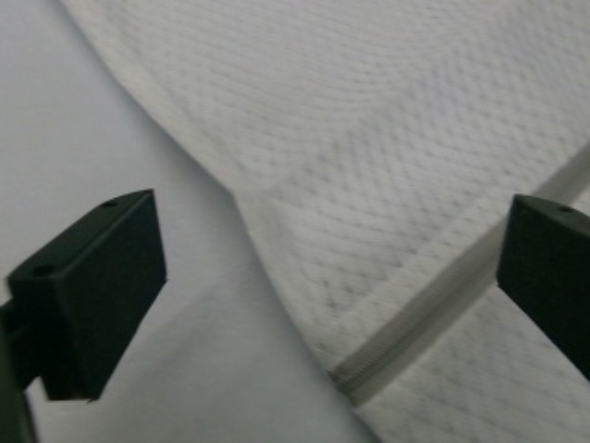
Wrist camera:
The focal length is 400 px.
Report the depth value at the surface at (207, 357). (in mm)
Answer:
122 mm
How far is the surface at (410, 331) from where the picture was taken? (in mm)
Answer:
123 mm
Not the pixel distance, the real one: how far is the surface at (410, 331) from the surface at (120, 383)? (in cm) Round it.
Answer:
9 cm
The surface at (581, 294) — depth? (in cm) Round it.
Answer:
8 cm
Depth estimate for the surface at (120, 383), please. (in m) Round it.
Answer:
0.12 m
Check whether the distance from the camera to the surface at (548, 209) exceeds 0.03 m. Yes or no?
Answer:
yes
